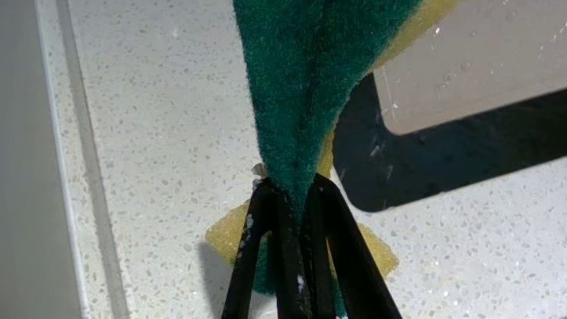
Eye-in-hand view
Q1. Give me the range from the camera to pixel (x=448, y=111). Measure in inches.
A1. 15.0 in.

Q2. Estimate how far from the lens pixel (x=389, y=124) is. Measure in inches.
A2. 14.9 in.

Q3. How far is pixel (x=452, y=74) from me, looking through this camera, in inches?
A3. 15.6 in.

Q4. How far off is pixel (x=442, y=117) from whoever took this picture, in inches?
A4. 14.9 in.

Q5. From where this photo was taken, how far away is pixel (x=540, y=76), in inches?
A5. 15.4 in.

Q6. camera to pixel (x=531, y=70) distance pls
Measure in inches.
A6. 15.5 in.

